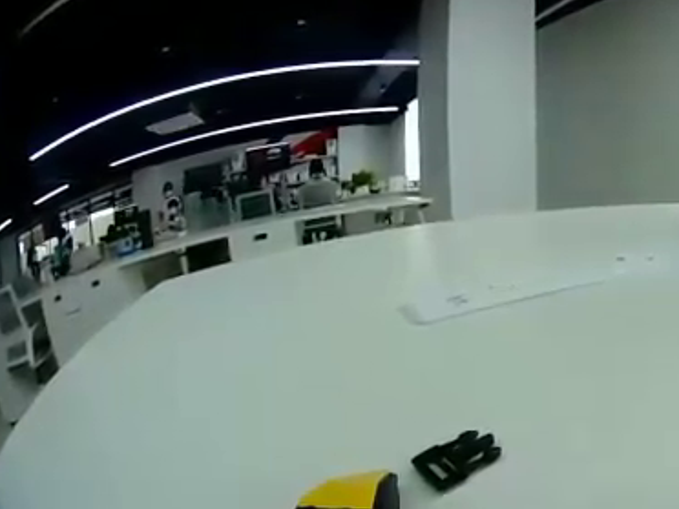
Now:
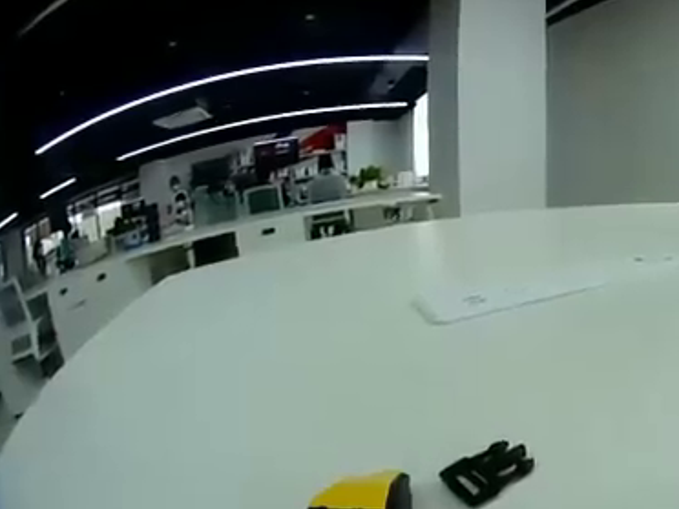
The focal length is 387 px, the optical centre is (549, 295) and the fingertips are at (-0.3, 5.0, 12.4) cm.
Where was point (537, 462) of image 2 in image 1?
[505, 451]
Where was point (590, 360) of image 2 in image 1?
[572, 357]
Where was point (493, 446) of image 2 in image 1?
[463, 434]
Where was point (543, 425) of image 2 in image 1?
[522, 418]
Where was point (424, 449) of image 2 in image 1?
[405, 443]
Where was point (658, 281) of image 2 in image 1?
[647, 281]
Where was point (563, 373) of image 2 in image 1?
[544, 369]
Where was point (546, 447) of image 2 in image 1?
[530, 444]
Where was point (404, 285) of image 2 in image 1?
[393, 288]
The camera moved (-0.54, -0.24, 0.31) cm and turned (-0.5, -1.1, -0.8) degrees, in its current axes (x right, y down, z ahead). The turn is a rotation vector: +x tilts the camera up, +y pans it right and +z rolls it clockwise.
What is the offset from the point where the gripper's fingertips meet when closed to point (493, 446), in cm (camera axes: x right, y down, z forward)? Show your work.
In image 1: (463, 434)
Lens distortion: too large to triangulate
Depth ~ 13.7 cm
Right of the camera ~ -2.1 cm
Down from the camera ~ 5.7 cm
Offset = (right, down, depth) - fingertips = (-2.1, 5.7, 13.7) - (-0.3, 5.0, 12.4) = (-1.8, 0.7, 1.3) cm
Between the fingers? maybe
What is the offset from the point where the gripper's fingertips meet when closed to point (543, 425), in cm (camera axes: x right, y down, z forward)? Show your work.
In image 1: (522, 418)
Lens distortion: too large to triangulate
Depth ~ 15.7 cm
Right of the camera ~ -0.2 cm
Down from the camera ~ 5.5 cm
Offset = (right, down, depth) - fingertips = (-0.2, 5.5, 15.7) - (-0.3, 5.0, 12.4) = (0.1, 0.5, 3.3) cm
Between the fingers? no
